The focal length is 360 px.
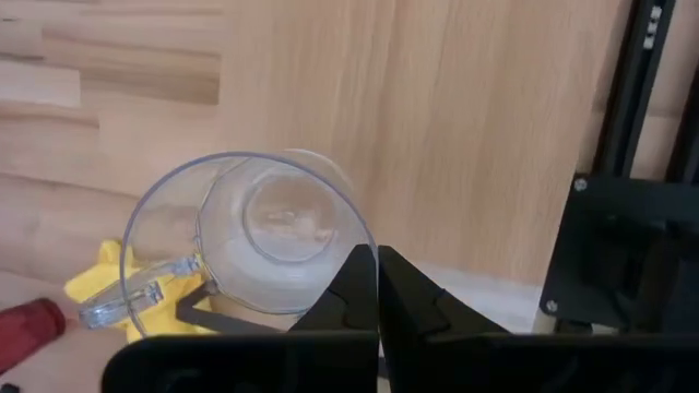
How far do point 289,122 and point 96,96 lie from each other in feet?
1.090

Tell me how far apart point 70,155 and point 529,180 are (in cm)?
49.3

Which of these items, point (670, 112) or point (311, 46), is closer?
point (311, 46)

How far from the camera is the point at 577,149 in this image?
16.7cm

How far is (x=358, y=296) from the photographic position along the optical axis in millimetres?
72

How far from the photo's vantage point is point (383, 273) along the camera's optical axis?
86 millimetres

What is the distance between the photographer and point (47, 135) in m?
0.425

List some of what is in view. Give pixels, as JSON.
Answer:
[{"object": "handle", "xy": [140, 289]}]

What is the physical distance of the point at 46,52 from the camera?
40.5cm

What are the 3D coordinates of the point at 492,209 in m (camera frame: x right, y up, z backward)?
(0.074, -0.005, -0.180)

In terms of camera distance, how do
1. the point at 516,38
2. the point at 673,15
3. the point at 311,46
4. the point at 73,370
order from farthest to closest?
the point at 73,370, the point at 673,15, the point at 311,46, the point at 516,38

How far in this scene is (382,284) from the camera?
8.5cm

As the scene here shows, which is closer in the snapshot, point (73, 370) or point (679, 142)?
point (679, 142)

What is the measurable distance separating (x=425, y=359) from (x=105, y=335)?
53.5 centimetres

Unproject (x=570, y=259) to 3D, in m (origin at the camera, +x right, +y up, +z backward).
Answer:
(0.187, -0.051, -0.293)

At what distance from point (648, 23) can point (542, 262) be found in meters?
0.224

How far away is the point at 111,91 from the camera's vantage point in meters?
0.394

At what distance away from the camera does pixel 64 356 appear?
1.573ft
